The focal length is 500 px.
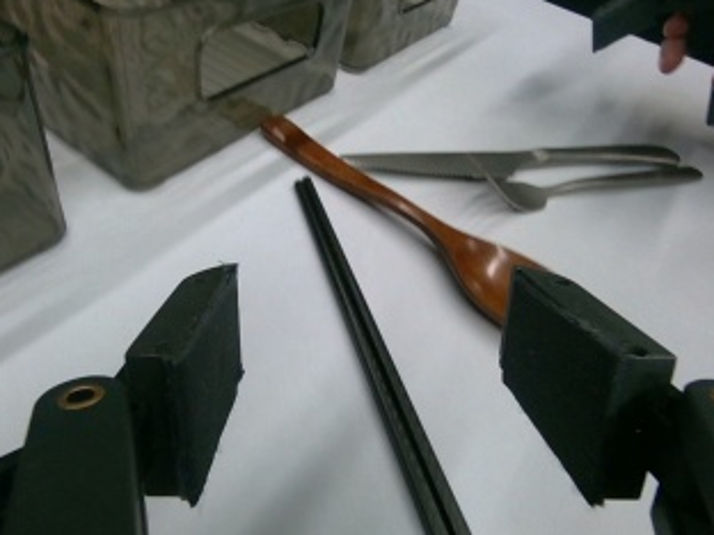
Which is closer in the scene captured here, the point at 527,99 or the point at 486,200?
the point at 486,200

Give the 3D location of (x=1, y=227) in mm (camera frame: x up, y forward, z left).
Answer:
(13, 158, 119)

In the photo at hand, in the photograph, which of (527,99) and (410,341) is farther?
(527,99)

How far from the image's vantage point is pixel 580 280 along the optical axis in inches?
9.36

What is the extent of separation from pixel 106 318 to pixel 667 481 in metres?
0.16

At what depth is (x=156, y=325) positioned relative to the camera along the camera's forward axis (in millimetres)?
75

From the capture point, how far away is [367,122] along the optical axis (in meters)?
0.29

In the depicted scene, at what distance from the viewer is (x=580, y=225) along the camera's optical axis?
0.27 m

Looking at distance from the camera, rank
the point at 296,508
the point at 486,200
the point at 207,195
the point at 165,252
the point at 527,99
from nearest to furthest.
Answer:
the point at 296,508 < the point at 165,252 < the point at 207,195 < the point at 486,200 < the point at 527,99

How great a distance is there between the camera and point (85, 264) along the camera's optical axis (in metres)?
0.18

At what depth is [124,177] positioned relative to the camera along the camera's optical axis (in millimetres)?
207

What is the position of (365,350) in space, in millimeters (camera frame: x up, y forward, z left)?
(-30, 181, -3)

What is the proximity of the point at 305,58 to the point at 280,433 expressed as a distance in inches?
7.45

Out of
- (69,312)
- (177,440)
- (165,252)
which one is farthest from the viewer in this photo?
(165,252)

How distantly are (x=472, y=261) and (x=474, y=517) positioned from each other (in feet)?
0.32

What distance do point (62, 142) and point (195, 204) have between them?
7.0cm

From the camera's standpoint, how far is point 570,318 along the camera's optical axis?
0.264 ft

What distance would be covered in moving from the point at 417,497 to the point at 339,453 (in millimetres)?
27

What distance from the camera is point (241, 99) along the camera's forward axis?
0.23m

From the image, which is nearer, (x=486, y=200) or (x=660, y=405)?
(x=660, y=405)

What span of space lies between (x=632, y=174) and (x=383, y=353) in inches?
8.34

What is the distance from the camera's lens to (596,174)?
304mm

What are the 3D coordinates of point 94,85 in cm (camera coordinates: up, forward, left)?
(6.8, 18.0, 9.8)
